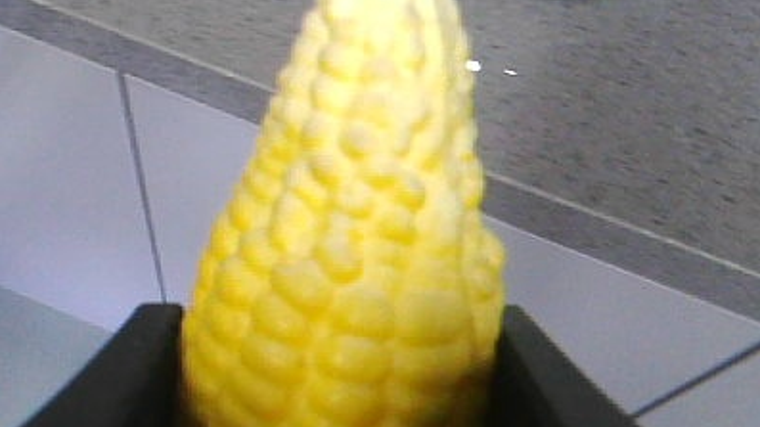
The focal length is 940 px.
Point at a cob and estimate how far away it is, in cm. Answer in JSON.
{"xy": [339, 336], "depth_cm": 9.6}
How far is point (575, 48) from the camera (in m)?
0.51
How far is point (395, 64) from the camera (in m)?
0.10
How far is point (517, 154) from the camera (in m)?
0.49
